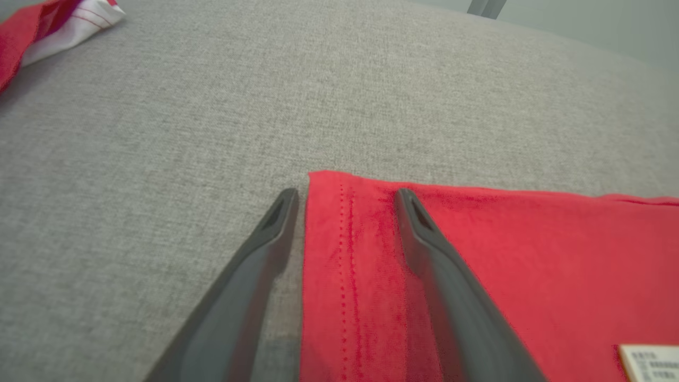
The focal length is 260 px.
the hem at column 339, row 213 distance to camera (inches):
4
pixel column 435, row 111 distance from viewpoint (inches):
5
distance camera to pixel column 255, row 31 (inches):
6
farther item, pixel column 541, row 44 vs pixel column 507, row 134:
pixel column 541, row 44
further back: pixel column 105, row 95 or pixel column 237, row 287:
pixel column 105, row 95
pixel column 108, row 319 camera distance (inches):
3
